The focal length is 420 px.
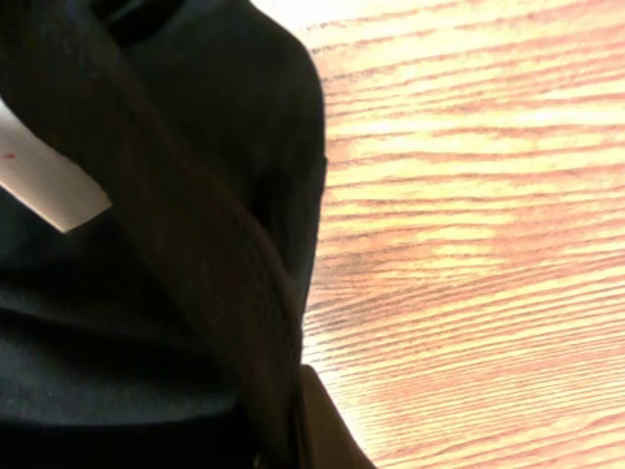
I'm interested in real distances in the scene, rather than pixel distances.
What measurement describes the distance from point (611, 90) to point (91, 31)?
19.1cm

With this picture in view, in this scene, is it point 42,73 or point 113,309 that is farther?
point 113,309

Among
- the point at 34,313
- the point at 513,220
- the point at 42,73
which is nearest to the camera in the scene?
the point at 42,73

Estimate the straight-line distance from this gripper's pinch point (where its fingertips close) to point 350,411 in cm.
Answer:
12.1

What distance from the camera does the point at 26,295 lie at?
6.10 inches

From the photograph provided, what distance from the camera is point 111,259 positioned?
6.18 inches

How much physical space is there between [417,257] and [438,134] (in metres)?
0.050

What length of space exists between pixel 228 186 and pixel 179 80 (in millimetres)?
41

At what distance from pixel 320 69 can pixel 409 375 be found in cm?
14.1

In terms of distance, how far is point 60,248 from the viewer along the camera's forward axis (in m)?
0.153

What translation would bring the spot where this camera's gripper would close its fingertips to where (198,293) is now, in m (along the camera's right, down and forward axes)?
(-0.037, -0.012, 0.066)

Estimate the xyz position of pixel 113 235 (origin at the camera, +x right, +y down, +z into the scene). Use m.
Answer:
(-0.075, 0.000, 0.154)

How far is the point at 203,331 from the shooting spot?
16.7 cm

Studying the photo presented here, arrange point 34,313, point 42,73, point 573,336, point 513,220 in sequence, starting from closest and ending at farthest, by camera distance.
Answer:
1. point 42,73
2. point 34,313
3. point 513,220
4. point 573,336

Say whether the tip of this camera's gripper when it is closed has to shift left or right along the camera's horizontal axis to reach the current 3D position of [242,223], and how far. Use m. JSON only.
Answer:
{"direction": "left", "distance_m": 0.019}

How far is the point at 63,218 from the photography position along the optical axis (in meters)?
0.150

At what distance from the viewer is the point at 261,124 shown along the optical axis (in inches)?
5.94

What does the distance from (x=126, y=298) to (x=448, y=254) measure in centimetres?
13.3

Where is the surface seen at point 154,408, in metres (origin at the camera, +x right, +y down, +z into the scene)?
(-0.066, 0.073, 0.172)

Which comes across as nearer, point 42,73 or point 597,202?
point 42,73

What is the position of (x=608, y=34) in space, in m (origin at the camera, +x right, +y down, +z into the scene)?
(0.109, -0.074, 0.162)

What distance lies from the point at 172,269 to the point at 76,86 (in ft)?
0.236

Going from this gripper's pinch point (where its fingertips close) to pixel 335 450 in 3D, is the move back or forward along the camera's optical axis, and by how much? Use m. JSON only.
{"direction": "back", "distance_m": 0.036}

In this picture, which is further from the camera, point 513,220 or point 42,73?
point 513,220

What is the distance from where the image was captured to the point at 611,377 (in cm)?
22.0

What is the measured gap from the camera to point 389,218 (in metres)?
0.172

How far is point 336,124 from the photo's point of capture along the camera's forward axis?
15.6 centimetres
